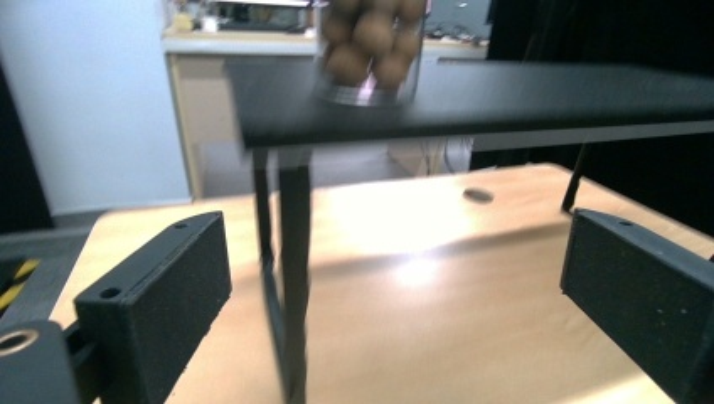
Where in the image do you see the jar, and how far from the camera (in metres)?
(367,51), 0.206 metres

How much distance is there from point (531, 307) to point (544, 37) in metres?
1.384

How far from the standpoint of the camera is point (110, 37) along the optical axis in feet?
4.116

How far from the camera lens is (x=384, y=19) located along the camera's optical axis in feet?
0.663

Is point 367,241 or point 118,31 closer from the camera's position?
point 367,241

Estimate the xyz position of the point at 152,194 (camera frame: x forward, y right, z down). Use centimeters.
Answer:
(153.7, -86.6, -3.4)

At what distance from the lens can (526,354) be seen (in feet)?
1.013

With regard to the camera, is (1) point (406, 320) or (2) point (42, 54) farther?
(2) point (42, 54)

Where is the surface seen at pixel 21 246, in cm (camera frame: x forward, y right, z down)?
(137.0, -127.0, 16.7)

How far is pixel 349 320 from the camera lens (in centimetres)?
32.7

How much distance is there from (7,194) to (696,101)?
1674 mm

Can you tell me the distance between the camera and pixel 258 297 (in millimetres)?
359

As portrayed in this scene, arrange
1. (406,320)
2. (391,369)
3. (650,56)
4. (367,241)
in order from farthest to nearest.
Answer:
(650,56) > (367,241) > (406,320) > (391,369)

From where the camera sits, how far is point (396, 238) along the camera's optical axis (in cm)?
46.1

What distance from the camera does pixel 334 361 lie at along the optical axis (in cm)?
28.9

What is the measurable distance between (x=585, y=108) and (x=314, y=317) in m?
0.263

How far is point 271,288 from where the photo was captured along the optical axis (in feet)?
1.190

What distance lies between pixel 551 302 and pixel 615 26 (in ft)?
4.262
